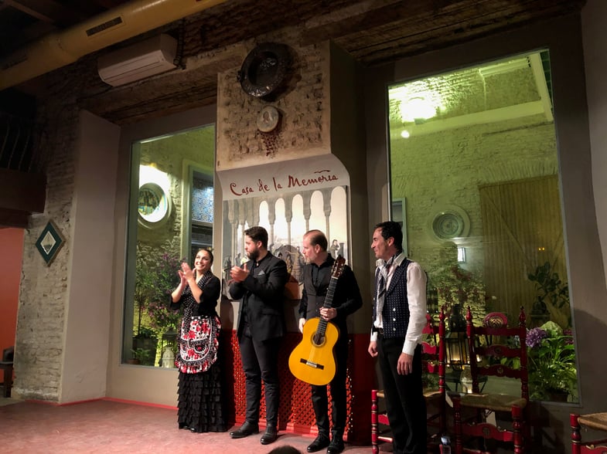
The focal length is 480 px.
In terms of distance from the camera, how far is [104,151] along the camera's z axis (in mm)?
6090

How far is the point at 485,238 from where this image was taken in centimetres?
436

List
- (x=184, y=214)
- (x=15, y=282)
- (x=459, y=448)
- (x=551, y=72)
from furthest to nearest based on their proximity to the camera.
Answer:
(x=15, y=282) > (x=184, y=214) > (x=551, y=72) > (x=459, y=448)

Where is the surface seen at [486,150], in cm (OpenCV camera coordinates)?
(170, -71, 448)

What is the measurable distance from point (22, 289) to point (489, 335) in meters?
5.38

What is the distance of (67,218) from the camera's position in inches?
227

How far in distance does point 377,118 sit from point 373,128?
0.10 m

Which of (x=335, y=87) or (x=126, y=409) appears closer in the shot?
(x=335, y=87)

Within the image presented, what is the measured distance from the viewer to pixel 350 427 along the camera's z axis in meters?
3.91

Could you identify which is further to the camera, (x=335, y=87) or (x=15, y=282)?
(x=15, y=282)

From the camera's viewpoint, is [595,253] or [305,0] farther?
[305,0]

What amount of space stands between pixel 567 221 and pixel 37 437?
4.65 m

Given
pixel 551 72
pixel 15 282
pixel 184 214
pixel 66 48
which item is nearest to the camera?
pixel 551 72

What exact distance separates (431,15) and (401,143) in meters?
1.22

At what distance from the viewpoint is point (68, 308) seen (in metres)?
5.52

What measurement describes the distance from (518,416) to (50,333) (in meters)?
4.99

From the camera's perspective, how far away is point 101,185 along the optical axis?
6027mm

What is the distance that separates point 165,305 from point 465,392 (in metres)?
3.48

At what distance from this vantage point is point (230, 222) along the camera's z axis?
4758 millimetres

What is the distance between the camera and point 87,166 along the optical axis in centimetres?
588

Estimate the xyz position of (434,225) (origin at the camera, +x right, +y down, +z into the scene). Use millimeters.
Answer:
(1260, -19, 4637)

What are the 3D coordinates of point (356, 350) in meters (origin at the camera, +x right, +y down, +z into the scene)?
(0.44, 1.03, 4.03)

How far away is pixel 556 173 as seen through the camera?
12.6ft
